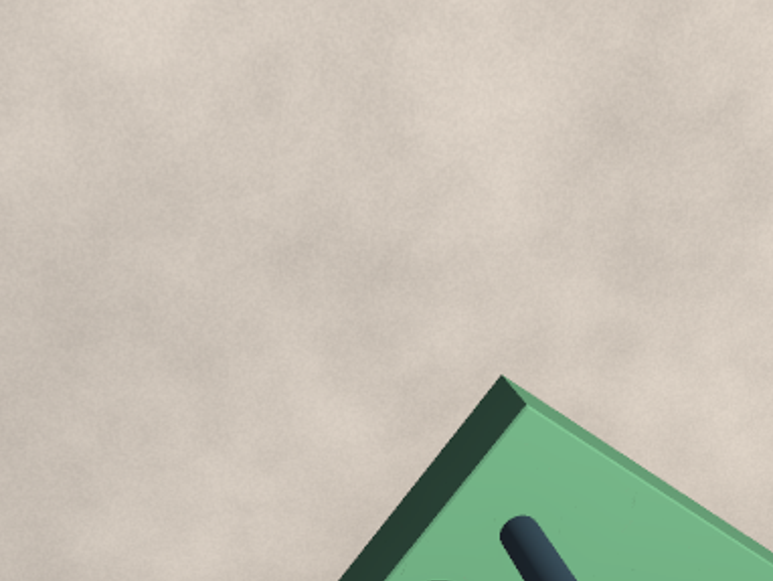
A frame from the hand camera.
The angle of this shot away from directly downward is 23 deg.
